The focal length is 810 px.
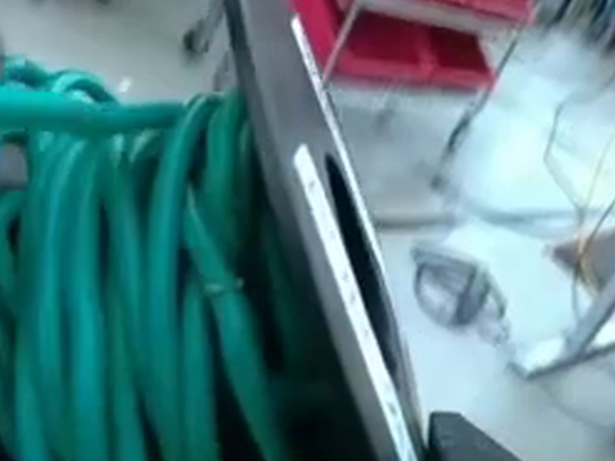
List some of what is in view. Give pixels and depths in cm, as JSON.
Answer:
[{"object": "coil", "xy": [107, 325], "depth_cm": 9.3}]

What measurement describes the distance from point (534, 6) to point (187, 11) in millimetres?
1568

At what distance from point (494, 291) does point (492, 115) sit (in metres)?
2.053

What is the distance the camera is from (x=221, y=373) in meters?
0.093

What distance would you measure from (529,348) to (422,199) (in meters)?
0.880

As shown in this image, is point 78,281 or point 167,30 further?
point 167,30

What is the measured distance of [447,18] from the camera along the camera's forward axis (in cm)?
322.3

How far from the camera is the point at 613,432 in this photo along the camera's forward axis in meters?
2.215

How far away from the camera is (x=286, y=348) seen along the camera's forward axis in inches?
3.59

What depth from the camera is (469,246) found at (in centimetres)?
293.5

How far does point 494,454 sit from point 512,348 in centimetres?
240.9

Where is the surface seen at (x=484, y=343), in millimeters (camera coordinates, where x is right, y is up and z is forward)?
(531, -338, 2355)

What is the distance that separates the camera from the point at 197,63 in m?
3.290

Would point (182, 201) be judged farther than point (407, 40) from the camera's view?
No

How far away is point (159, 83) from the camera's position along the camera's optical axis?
117.15 inches

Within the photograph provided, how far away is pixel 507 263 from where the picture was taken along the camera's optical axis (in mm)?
2940

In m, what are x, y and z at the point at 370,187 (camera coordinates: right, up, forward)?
(0.240, 0.157, 3.029)
